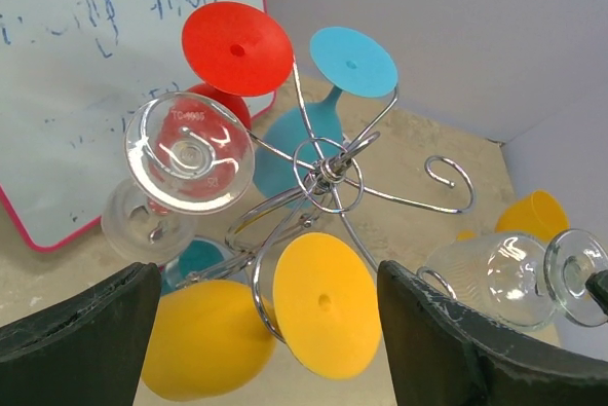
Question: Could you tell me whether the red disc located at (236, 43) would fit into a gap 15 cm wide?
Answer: Yep.

